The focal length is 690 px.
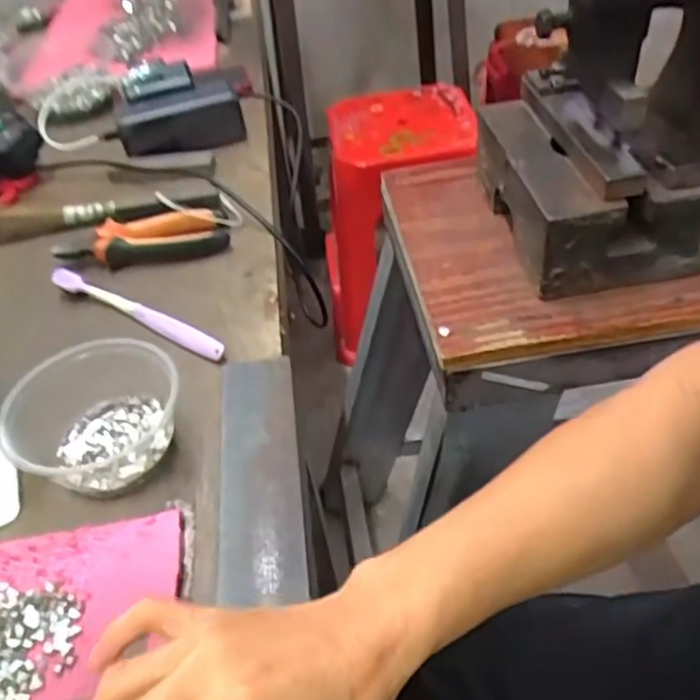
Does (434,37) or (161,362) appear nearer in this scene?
(161,362)

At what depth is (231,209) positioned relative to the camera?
0.64 metres

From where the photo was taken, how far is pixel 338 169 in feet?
4.33

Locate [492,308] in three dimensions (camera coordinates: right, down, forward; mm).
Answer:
(118, -34, 568)

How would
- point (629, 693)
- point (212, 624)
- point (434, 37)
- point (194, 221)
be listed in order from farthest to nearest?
point (434, 37) → point (194, 221) → point (629, 693) → point (212, 624)

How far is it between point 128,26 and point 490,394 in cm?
78.8

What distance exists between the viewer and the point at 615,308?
1.808 ft

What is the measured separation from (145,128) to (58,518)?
1.525 feet

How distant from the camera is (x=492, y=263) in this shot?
0.62 meters

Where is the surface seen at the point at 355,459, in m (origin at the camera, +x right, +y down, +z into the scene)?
(0.008, 0.175, 1.090)

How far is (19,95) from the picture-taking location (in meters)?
0.83

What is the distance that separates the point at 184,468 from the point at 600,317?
0.34 m

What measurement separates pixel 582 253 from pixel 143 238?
368 mm

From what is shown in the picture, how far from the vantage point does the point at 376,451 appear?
3.517 feet

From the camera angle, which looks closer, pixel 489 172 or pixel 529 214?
pixel 529 214

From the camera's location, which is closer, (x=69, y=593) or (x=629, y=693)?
(x=69, y=593)

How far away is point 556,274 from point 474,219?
5.59 inches

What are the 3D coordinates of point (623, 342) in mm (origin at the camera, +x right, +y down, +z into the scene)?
(219, -6, 549)

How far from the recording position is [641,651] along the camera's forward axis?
0.52 meters

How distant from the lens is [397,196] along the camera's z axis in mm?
711

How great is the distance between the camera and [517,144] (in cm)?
58.7

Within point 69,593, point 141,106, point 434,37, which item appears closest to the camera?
point 69,593

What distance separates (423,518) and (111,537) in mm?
339
